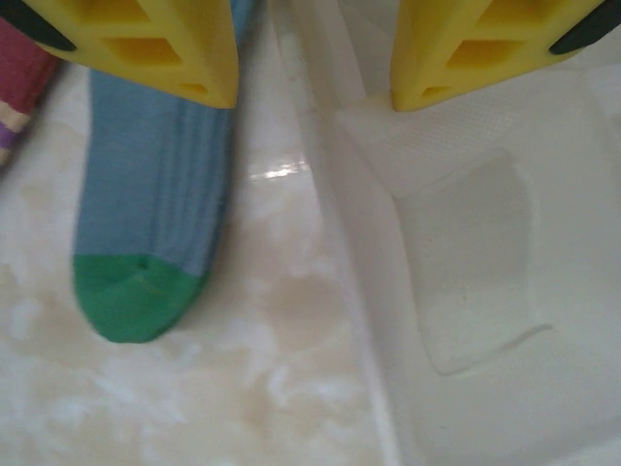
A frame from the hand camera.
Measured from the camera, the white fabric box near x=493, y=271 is 16.6 centimetres away.
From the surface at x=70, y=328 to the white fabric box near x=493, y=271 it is 21.4 centimetres.
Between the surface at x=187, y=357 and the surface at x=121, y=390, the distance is 4.4 centimetres.
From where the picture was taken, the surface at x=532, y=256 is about 16.2 centimetres away.
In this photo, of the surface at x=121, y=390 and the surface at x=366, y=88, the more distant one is the surface at x=121, y=390.
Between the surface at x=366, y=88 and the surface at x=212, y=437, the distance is 18.6 centimetres.
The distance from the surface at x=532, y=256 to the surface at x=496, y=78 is 11.4 centimetres.
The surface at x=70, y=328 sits 20.2 centimetres from the camera.
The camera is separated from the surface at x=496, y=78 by 7.3 centimetres.
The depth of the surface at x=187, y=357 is 19.2 centimetres.
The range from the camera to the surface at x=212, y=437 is 19.4 centimetres.
